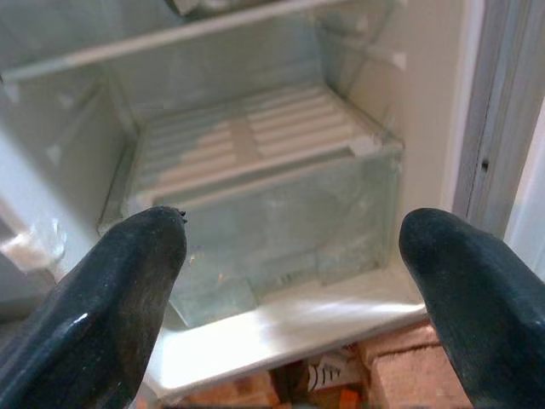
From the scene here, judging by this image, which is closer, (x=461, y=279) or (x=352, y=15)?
(x=461, y=279)

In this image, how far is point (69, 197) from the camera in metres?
0.36

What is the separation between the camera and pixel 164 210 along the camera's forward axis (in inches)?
3.63

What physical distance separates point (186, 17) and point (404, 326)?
50.6 centimetres

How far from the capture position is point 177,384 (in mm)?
480

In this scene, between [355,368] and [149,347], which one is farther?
[355,368]

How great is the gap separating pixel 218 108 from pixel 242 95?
5.3 cm

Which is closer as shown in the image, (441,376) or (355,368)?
(441,376)

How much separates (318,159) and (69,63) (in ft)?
0.89

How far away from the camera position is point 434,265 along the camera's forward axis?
0.275 feet

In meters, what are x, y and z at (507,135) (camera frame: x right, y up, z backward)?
(0.190, 0.056, -0.282)

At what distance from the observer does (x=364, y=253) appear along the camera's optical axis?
0.54m

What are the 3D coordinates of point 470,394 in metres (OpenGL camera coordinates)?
(0.042, -0.041, -0.074)

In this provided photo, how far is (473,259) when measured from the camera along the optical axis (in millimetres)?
69

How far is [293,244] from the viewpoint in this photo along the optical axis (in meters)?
0.50

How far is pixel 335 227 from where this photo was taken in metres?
0.50

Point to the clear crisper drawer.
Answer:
(281, 221)

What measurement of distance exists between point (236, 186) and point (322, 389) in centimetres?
47.0
